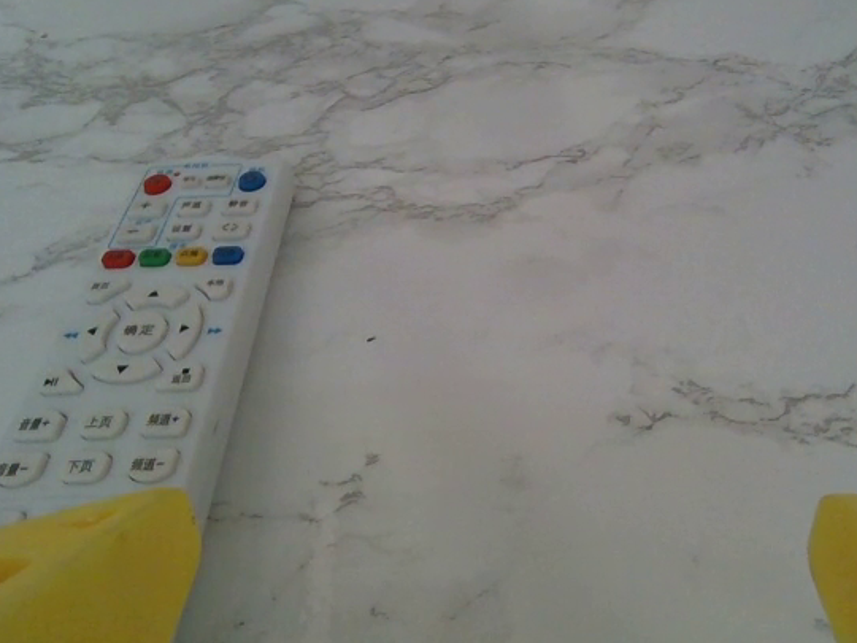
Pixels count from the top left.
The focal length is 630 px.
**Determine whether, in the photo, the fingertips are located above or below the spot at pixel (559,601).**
above

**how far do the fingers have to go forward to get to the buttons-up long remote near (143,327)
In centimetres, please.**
7

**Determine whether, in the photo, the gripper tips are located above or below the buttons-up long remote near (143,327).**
below

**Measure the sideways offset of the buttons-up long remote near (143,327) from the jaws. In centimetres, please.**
left: 9

